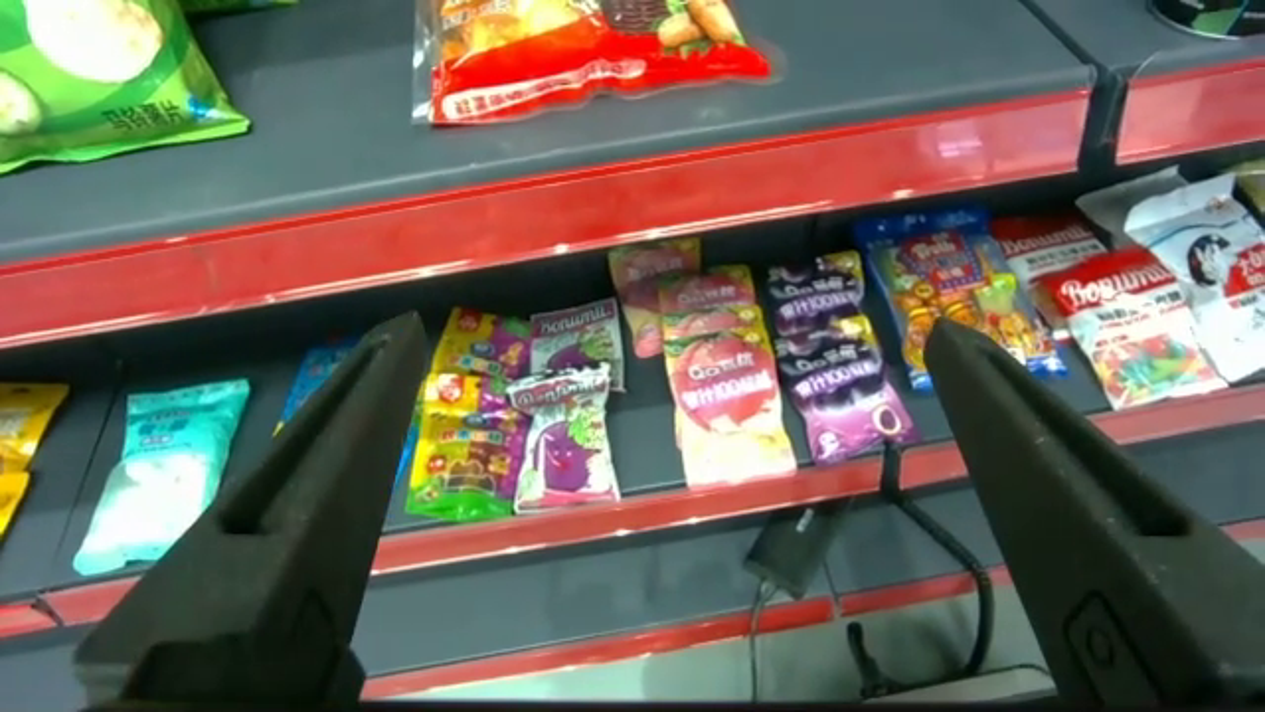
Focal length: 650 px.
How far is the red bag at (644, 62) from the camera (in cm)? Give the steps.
Real size: about 17.3 cm
Opposite edges: (435, 62), (767, 62)
Apparent size = 767 - 435 = 332 px
Depth = focal length * real size / apparent size = 650 * 17.3 / 332 = 33.9 cm
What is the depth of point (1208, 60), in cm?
31.7
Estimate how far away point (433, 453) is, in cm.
68.1
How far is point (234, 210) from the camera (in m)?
0.318
